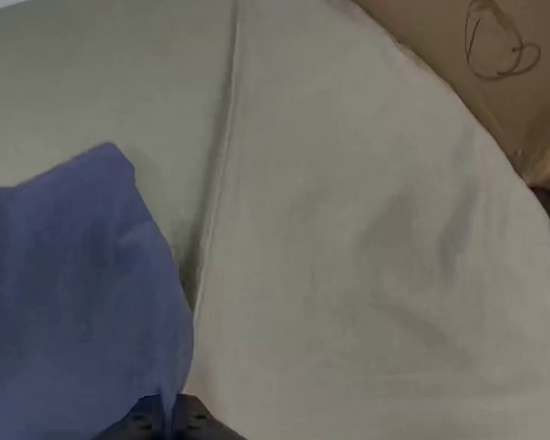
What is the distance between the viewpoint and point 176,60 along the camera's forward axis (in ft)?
0.969

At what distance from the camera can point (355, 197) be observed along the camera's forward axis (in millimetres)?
228

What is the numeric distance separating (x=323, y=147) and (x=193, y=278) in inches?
5.87

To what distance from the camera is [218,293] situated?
0.160 metres

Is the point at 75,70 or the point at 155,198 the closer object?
the point at 155,198

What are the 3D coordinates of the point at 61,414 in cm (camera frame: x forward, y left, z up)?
(9.9, 8.8, -8.5)

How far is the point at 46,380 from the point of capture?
4.14 inches

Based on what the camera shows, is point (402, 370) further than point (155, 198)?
No

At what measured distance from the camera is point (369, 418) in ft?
0.468

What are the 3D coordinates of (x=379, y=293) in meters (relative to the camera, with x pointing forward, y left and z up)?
(0.187, -0.064, -0.041)

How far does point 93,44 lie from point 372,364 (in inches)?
16.12

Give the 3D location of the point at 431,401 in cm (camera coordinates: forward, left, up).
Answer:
(15.7, -9.8, -9.5)

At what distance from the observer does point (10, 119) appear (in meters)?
0.207

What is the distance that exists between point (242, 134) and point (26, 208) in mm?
159

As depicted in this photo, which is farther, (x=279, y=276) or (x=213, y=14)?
(x=213, y=14)

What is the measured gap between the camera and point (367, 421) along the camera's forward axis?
0.142 meters

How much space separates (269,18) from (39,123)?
0.356 m

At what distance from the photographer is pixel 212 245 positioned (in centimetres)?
17.6

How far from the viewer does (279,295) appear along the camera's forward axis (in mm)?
169

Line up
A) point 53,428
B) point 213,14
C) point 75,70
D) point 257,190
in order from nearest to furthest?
point 53,428 → point 257,190 → point 75,70 → point 213,14

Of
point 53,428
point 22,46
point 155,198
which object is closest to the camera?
point 53,428

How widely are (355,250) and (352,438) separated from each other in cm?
10.7

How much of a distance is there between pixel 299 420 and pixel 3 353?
149mm
